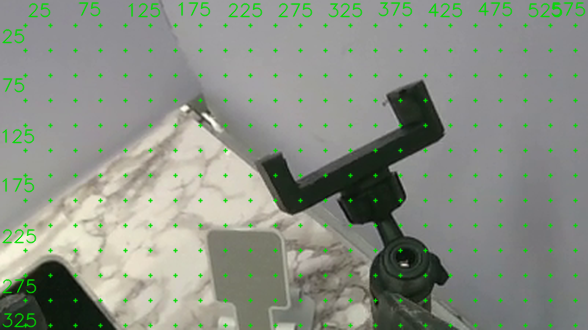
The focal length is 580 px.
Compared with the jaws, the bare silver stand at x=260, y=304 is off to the right.
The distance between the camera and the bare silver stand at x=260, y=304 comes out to 45 centimetres.
